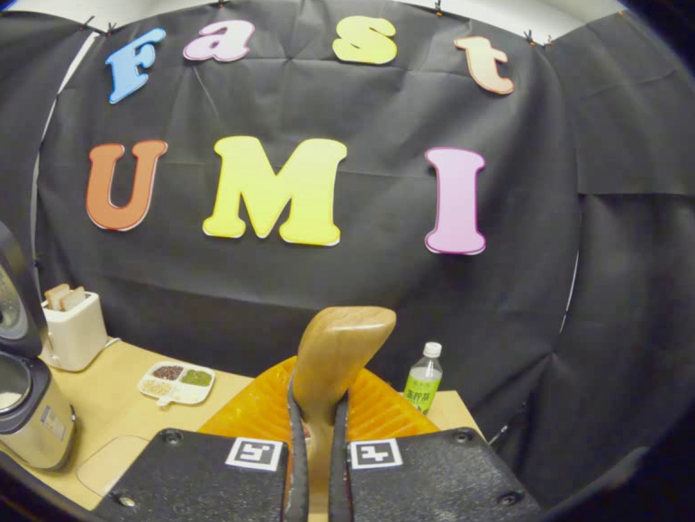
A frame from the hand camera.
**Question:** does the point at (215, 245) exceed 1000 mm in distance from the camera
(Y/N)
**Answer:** N

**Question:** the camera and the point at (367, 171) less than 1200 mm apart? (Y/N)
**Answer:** Y

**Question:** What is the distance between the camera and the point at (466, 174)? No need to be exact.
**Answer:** 682 mm

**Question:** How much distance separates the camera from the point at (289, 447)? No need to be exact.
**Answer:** 72 mm

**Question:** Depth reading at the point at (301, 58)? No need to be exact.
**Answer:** 662 mm

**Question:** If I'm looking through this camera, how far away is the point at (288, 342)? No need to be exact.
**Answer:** 721 mm

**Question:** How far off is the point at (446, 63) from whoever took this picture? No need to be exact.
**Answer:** 676 mm

